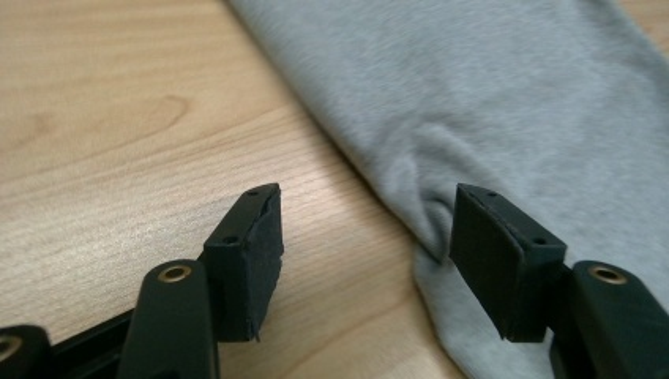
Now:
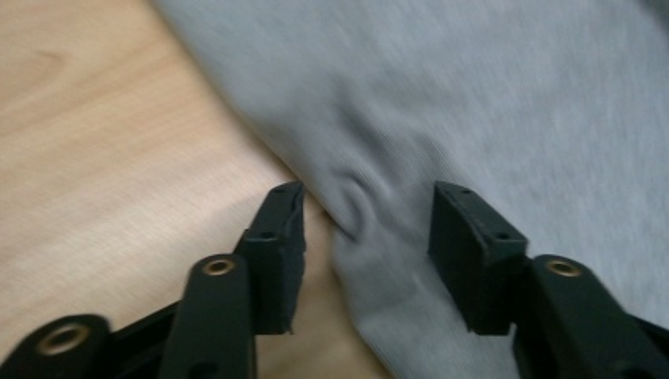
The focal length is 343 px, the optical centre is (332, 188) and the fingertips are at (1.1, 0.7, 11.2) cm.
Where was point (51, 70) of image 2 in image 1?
[176, 113]
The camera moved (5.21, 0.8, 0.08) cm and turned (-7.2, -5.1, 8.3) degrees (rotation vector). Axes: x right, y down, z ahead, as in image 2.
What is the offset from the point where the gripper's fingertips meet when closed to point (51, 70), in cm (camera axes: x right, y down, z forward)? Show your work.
In image 1: (176, 113)
Lens distortion: small
Corrected for the turn = (176, 113) rotated by (7.2, 5.1, -8.3) degrees = (195, 92)
Parallax in x = 195 − 51 = 144 px
Pixels from centre = 195 − 332 = -137 px
Depth = (focal length × move right − pixels from centre × move ahead) / parallax = (343 × 5.21 − (-137) × 0.08) / 144 = (1787.03 − (-10.96)) / 144 = 1797.99 / 144 = 12.5 cm
Right of the camera ≈ -10.4 cm
Down from the camera ≈ -4.4 cm
From the fingertips = (right, down, depth) − fingertips = (-10.4, -4.4, 12.5) − (1.1, 0.7, 11.2) = (-11.5, -5.1, 1.3) cm
Between the fingers? no
